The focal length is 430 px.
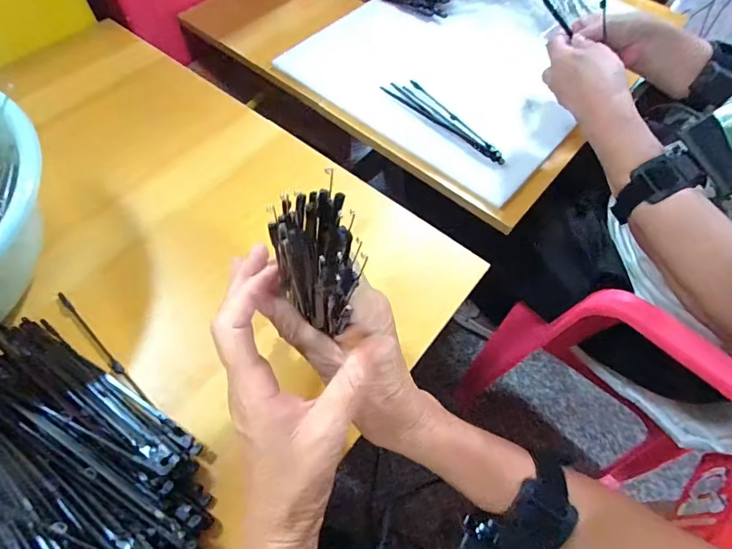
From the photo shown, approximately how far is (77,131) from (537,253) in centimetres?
55.4

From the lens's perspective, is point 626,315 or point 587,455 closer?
point 626,315

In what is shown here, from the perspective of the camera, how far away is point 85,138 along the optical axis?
455 mm

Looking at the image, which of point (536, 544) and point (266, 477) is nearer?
point (266, 477)

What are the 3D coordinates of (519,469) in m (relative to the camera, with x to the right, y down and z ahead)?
(0.095, 0.121, 0.266)

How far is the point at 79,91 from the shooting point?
18.99 inches

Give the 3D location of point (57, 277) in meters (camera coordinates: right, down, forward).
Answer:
(-0.270, 0.002, 0.375)

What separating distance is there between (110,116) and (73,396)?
0.324 metres

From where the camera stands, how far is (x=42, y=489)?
0.276 meters

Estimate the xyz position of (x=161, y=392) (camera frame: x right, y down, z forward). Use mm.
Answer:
(-160, 92, 334)

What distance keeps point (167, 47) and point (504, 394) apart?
86.2cm

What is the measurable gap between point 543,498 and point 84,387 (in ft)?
1.067

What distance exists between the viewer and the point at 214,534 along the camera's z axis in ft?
0.962

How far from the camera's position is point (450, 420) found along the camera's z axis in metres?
0.272

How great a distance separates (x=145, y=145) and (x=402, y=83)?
12.91 inches

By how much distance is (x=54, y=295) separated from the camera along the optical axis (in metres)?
0.366

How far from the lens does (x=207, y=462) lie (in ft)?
1.027

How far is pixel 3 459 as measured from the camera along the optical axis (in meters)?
0.283

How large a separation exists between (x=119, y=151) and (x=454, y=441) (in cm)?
44.5

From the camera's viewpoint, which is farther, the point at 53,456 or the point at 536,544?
the point at 53,456

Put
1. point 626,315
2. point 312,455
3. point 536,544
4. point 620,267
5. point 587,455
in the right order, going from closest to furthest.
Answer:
point 312,455 → point 536,544 → point 626,315 → point 620,267 → point 587,455

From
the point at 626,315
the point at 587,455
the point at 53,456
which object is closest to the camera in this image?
the point at 53,456

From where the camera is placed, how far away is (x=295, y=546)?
22.5 centimetres
